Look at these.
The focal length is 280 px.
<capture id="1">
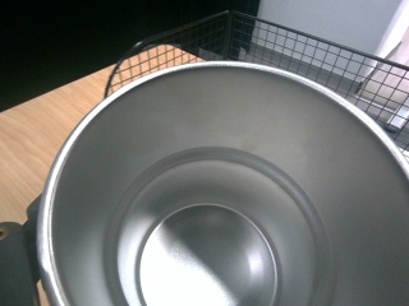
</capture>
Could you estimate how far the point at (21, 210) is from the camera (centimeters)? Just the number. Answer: 32
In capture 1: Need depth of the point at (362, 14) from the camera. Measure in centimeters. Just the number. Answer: 151
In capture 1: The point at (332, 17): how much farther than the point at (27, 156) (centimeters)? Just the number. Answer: 117
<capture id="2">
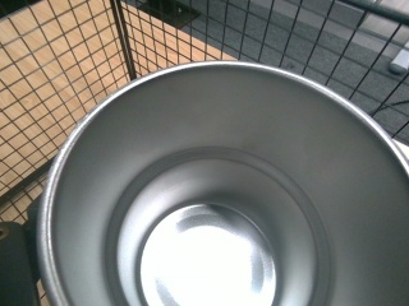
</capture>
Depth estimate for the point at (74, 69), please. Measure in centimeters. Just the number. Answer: 32
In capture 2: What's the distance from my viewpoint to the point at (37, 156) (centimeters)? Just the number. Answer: 25
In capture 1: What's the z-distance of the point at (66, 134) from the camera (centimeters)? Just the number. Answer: 42
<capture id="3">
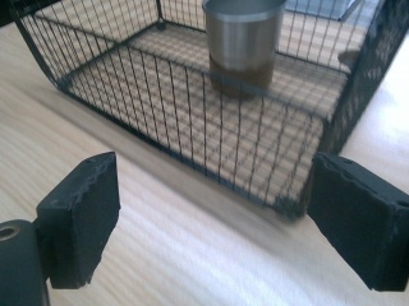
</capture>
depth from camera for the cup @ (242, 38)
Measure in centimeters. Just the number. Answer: 24
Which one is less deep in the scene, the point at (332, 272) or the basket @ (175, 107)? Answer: point at (332, 272)
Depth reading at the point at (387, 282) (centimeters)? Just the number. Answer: 7
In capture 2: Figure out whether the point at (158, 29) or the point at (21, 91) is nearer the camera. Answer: point at (21, 91)
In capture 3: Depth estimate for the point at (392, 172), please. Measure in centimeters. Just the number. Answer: 23
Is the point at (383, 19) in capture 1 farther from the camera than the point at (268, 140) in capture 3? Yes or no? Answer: yes
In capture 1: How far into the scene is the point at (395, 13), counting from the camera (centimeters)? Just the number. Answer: 148
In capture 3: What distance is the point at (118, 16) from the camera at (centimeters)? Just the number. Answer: 47
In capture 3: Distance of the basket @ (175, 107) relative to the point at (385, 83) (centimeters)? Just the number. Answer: 23
